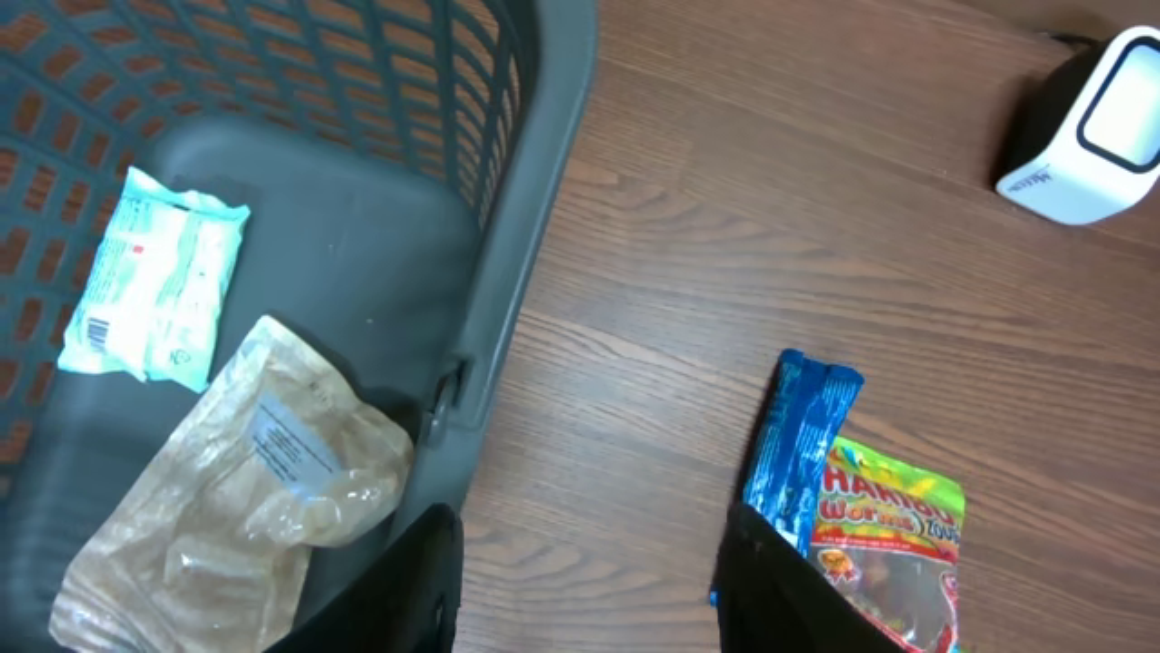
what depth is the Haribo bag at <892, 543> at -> 0.41 metres.
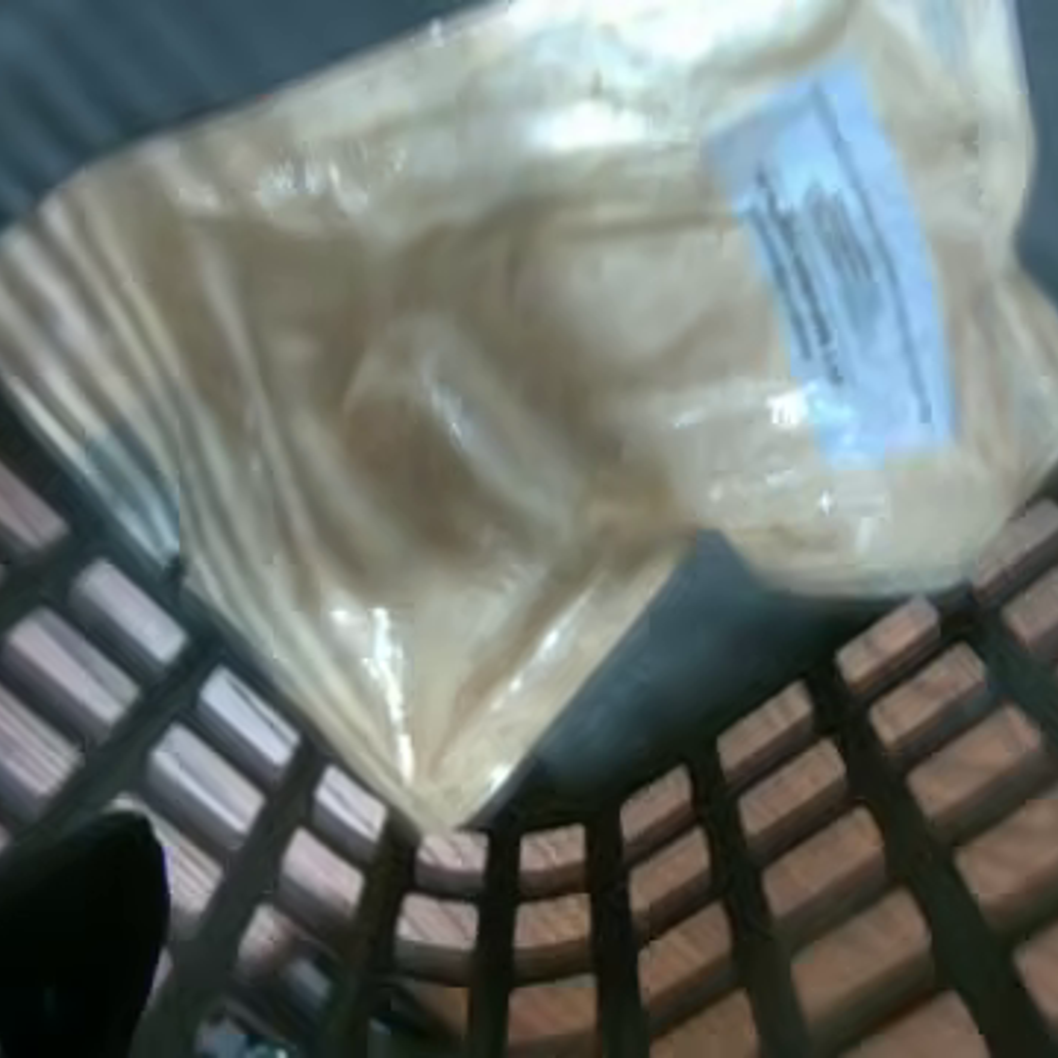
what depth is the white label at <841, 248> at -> 0.18 metres.
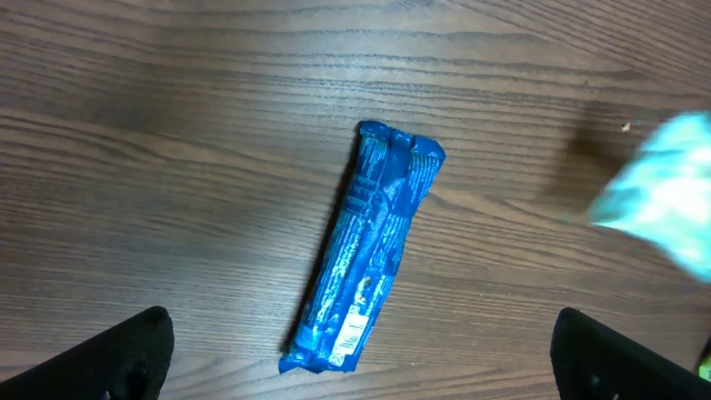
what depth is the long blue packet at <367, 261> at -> 0.25 metres.
